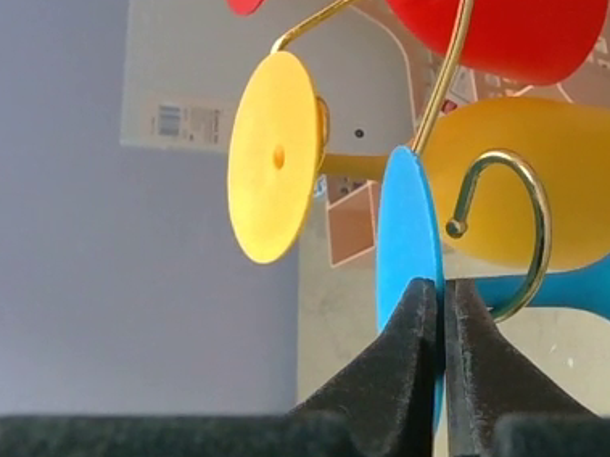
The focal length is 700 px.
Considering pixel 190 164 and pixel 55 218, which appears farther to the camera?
pixel 190 164

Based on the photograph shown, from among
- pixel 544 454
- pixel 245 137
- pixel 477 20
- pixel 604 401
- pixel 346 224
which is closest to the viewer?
pixel 544 454

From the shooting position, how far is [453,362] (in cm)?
9.4

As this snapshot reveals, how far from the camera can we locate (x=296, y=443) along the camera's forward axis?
0.04 metres

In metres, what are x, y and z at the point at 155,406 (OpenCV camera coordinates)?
(-0.174, 0.214, 0.898)

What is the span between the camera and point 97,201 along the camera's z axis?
89.8cm

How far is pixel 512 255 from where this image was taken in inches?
11.67

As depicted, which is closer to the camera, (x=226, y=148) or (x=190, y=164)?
(x=226, y=148)

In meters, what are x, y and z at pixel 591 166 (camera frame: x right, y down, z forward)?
(0.123, -0.027, 0.285)

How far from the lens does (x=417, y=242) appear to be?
15.1 cm

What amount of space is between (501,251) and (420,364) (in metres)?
0.21

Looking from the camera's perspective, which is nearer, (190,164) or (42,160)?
(42,160)

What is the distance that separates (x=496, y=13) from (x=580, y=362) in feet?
1.09

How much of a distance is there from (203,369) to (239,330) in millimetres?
66

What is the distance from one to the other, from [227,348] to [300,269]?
0.454 feet

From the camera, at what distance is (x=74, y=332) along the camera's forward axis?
2.850ft

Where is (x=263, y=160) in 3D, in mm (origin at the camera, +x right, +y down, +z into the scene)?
(-14, -25, 268)

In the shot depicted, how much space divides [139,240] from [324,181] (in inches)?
11.03

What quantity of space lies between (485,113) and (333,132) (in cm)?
34.6

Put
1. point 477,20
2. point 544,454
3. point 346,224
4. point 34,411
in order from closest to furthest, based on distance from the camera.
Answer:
1. point 544,454
2. point 477,20
3. point 346,224
4. point 34,411

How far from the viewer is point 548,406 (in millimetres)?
77

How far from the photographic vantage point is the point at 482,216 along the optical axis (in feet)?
0.93

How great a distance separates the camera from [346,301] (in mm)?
857
